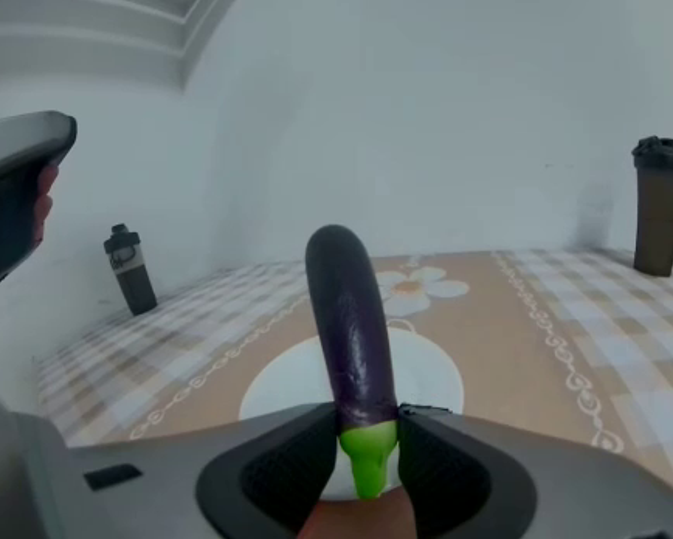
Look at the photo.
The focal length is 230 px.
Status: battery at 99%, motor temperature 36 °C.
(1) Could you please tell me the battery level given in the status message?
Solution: The battery level is 99%.
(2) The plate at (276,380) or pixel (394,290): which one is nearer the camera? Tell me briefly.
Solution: Looks like the plate at (276,380).
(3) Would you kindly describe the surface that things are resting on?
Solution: They are on a surface covered with a tan and white checked cloth with a flower design.
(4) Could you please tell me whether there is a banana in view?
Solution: No, there is no banana in view.
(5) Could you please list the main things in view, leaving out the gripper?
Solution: Eggplant, white plate, dark bottle, brown container, patterned tablecloth
